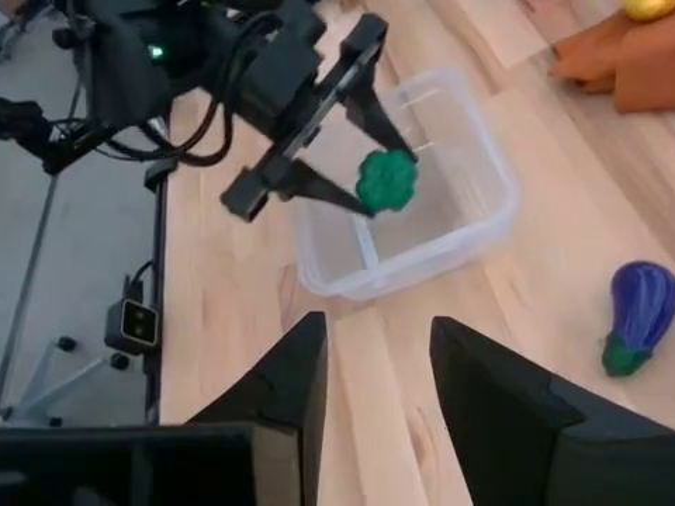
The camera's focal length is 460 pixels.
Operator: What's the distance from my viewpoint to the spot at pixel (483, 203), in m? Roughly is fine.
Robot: 0.38 m
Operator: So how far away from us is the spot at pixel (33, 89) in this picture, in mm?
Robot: 3745 mm
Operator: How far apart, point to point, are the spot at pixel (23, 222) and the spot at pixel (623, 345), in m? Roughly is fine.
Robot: 3.30 m
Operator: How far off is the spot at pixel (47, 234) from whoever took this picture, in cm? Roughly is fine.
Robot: 258 cm
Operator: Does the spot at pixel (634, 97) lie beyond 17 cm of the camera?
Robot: yes
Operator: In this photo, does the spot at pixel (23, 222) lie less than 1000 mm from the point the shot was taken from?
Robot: no
